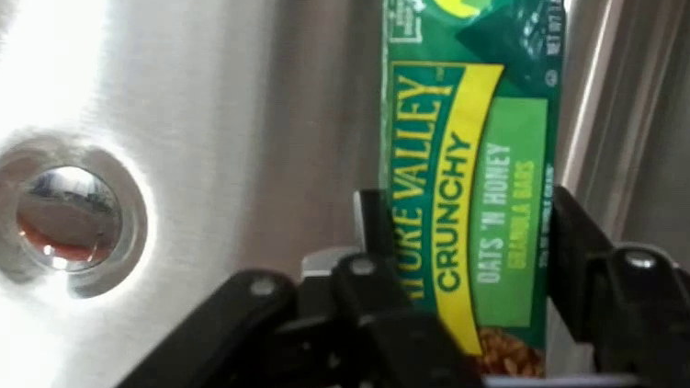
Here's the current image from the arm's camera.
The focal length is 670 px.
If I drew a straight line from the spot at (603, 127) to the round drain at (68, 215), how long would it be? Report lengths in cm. 20.7 cm
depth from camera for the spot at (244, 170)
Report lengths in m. 0.265 m
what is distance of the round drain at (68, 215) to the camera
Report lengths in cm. 26.9 cm
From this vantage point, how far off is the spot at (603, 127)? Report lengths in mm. 240 mm
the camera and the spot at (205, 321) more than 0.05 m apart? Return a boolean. true
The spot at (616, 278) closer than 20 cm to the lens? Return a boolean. true
